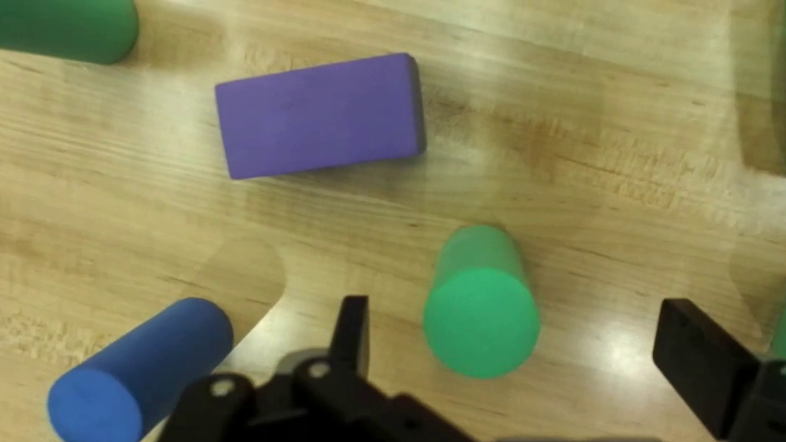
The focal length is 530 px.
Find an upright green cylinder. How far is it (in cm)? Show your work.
Position in the image: (481, 324)
Edge pixels: (422, 321), (528, 286)
Span in the image = √((528 − 422)² + (321 − 286)²) = 112 px
Real span ≈ 3.6 cm
Depth = focal length × real span ÷ span in the image = 530 × 3.6 ÷ 112 = 17.0 cm
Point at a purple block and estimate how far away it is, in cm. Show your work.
Position in the image: (323, 118)
Edge pixels: (314, 66), (328, 167)
Span in the image = √((328 − 314)² + (167 − 66)²) = 102 px
Real span ≈ 3.6 cm
Depth = focal length × real span ÷ span in the image = 530 × 3.6 ÷ 102 = 18.7 cm
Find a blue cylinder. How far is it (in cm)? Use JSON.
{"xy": [166, 359], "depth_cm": 21.9}
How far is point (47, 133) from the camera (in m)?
0.255
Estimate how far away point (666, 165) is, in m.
0.226
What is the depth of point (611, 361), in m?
0.253
